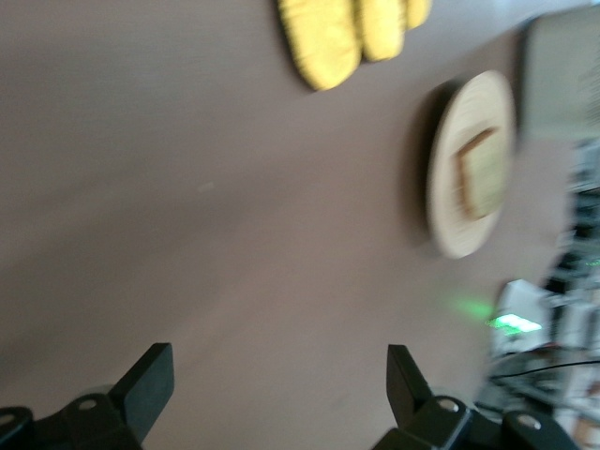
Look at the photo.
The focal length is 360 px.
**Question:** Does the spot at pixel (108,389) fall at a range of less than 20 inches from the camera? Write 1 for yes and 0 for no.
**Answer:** 1

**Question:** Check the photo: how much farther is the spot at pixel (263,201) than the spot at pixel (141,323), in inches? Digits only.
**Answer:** 2.6

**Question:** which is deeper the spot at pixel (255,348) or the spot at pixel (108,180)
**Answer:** spot at pixel (255,348)

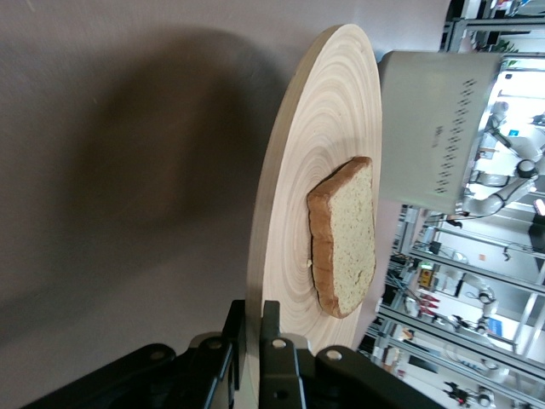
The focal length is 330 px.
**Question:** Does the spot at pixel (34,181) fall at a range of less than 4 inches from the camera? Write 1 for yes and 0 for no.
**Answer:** 0

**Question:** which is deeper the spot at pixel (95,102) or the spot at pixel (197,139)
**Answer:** spot at pixel (197,139)

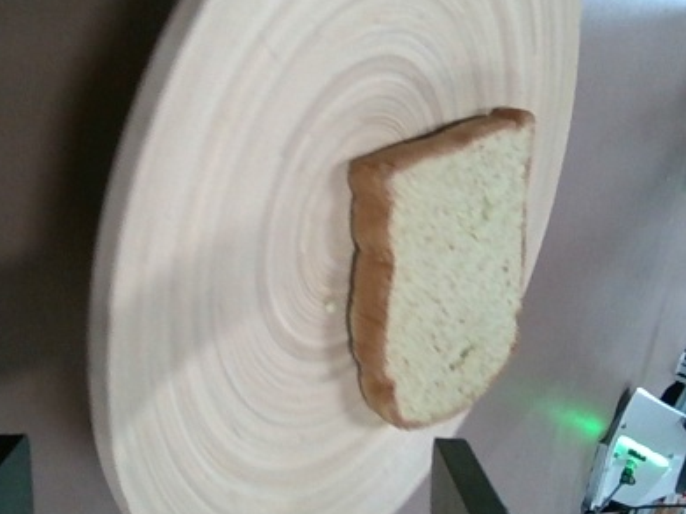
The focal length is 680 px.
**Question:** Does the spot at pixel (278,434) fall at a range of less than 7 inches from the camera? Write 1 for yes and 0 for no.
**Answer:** 0

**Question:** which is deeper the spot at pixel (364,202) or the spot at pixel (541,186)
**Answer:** spot at pixel (541,186)

